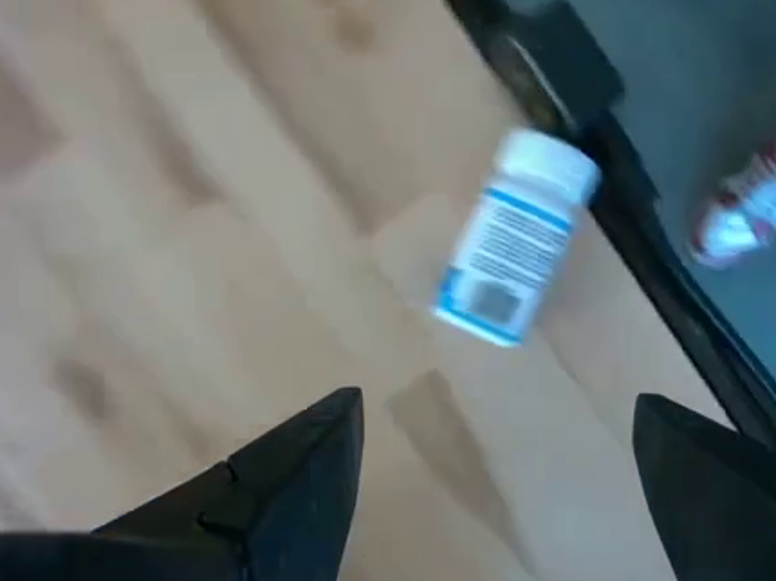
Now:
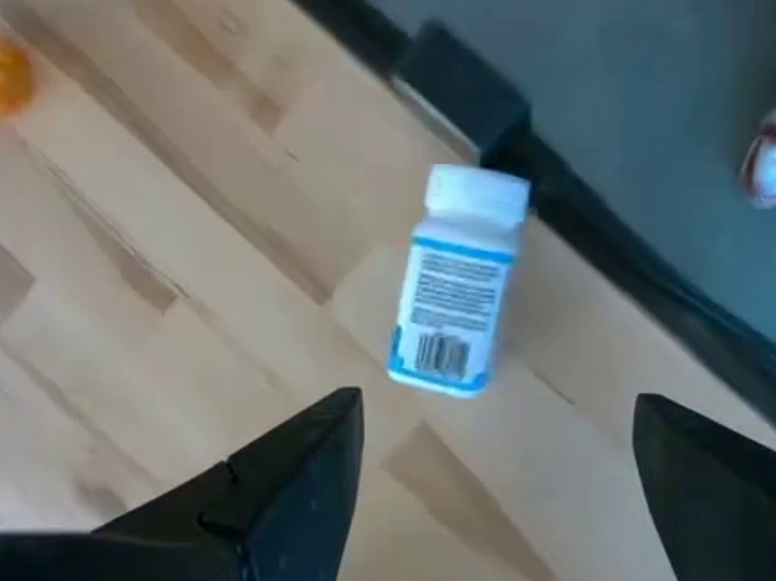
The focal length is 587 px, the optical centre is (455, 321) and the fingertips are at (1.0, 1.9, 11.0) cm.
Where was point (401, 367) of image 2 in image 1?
[450, 307]
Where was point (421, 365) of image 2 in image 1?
[472, 308]
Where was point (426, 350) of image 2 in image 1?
[480, 296]
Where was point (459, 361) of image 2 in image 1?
[507, 312]
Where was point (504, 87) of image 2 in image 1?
[610, 69]
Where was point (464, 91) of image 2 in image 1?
[573, 65]
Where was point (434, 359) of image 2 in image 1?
[485, 306]
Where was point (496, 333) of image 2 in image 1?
[543, 295]
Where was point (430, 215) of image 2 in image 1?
[504, 174]
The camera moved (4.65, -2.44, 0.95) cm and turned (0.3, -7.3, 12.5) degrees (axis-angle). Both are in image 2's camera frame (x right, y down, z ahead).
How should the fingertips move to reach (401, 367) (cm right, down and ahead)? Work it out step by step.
Match in image 1: (450, 307)
Lens distortion: small
With the camera's turn undone = (450, 307) rotated by (-0.3, 7.3, -12.5) degrees = (522, 303)
Disparity in x = 522 − 401 = 121 px
Pixels from centre = 522 − 455 = 67 px
Depth = (focal length × move right − pixels from centre × move ahead) / disparity = (587 × 4.65 − 67 × 0.95) / 121 = (2729.55 − 63.65) / 121 = 2665.9 / 121 = 22.0 cm
Right of the camera = (x − centre x) × depth / focal length = (401 − 455) × 22.0 / 587 = -2.0 cm
Down from the camera = (y − centre y) × depth / focal length = (367 − 321) × 22.0 / 587 = 1.7 cm
From the fingertips = (right, down, depth) − fingertips = (-2.0, 1.7, 22.0) − (1.0, 1.9, 11.0) = (-3.0, -0.2, 11.0) cm
Is that point where the fingertips would close? no
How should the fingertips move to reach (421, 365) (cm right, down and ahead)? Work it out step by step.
Match in image 1: (472, 308)
Lens distortion: small
With the camera's turn undone = (472, 308) rotated by (-0.3, 7.3, -12.5) degrees = (544, 299)
Disparity in x = 544 − 421 = 123 px
Pixels from centre = 544 − 455 = 89 px
Depth = (focal length × move right − pixels from centre × move ahead) / disparity = (587 × 4.65 − 89 × 0.95) / 123 = (2729.55 − 84.55) / 123 = 2645 / 123 = 21.5 cm
Right of the camera = (x − centre x) × depth / focal length = (421 − 455) × 21.5 / 587 = -1.2 cm
Down from the camera = (y − centre y) × depth / focal length = (365 − 321) × 21.5 / 587 = 1.6 cm
From the fingertips = (right, down, depth) − fingertips = (-1.2, 1.6, 21.5) − (1.0, 1.9, 11.0) = (-2.2, -0.3, 10.5) cm
Is that point where the fingertips would close? no
